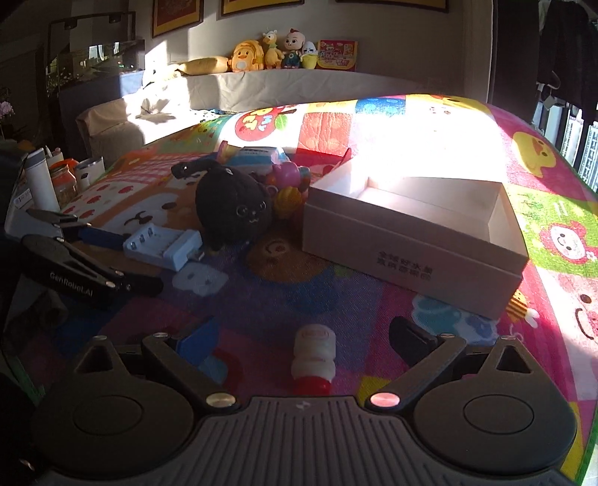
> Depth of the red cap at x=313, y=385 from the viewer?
Close to 140 mm.
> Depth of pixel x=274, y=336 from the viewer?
Close to 192 mm.
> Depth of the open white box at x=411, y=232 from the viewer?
Close to 206 mm.
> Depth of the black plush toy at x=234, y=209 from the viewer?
Close to 245 mm.
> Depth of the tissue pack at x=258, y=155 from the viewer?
Close to 382 mm.
